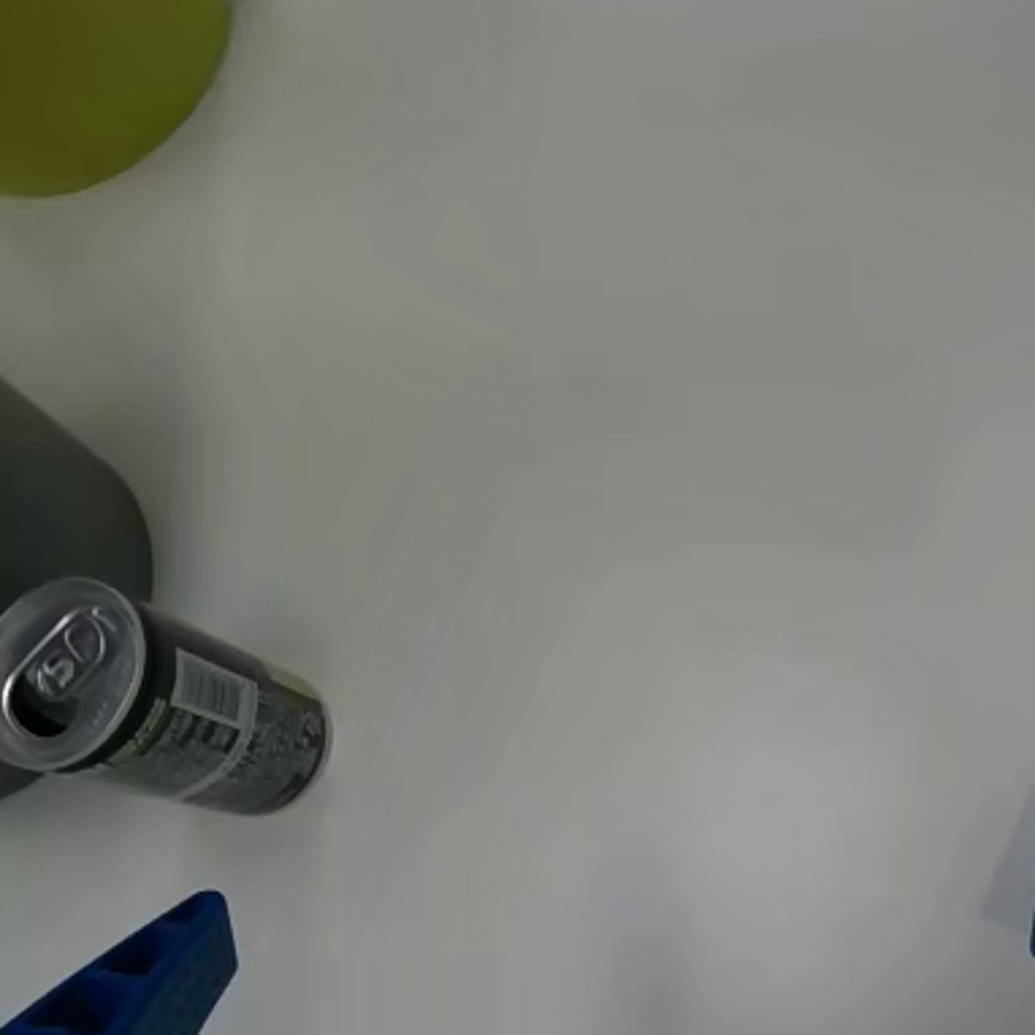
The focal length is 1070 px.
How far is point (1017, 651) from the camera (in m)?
0.334
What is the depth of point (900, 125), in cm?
39.8
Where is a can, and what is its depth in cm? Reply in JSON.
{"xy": [93, 678], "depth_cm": 28.2}
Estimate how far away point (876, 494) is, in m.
0.358
